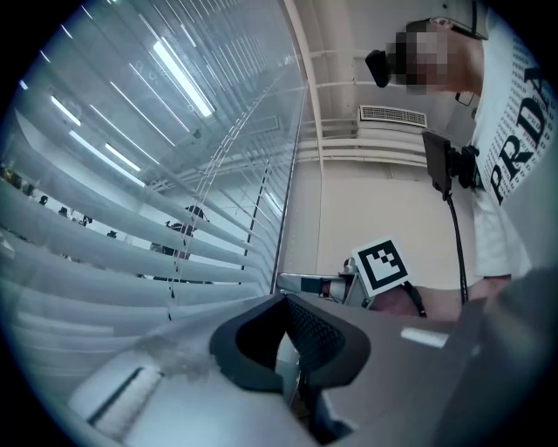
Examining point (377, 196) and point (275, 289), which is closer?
point (275, 289)

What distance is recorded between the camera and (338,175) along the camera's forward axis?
1.975 meters

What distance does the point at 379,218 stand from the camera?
1565 mm

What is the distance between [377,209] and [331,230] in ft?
2.477

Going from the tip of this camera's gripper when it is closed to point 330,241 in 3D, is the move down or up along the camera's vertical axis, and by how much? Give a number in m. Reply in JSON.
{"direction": "down", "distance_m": 0.154}

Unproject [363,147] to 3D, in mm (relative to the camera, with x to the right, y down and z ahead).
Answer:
(1194, -1125, 1575)

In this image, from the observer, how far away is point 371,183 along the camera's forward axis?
1.790m

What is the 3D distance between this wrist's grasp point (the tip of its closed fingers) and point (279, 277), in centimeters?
11.8

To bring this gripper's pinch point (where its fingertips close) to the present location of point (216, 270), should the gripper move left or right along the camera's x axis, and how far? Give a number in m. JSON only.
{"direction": "left", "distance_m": 0.078}

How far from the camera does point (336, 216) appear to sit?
171.7 cm

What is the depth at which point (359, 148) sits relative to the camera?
1.576 meters

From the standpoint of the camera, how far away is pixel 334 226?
1.670 metres

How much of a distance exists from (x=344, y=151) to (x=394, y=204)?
107.1cm

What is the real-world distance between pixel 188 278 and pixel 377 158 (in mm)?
2366

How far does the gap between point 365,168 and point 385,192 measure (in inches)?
21.33

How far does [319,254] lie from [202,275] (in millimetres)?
1588

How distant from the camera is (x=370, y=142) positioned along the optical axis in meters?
1.399

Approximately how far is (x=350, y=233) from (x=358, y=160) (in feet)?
3.634

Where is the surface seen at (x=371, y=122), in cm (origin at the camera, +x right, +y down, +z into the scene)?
(120.8, -136.7, 128.1)

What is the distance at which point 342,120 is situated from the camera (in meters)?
1.593

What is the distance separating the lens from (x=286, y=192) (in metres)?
0.268

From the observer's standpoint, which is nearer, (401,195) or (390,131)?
(390,131)

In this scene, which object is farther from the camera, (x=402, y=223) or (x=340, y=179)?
(x=340, y=179)

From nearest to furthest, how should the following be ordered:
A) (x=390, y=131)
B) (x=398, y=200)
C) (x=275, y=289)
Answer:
(x=275, y=289) < (x=390, y=131) < (x=398, y=200)

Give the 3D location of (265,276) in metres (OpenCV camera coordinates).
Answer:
(-0.027, 0.088, 0.217)

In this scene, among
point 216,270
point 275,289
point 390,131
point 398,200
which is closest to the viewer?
point 216,270

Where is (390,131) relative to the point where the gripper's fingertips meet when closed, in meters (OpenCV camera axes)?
(1.487, -1.341, 1.154)
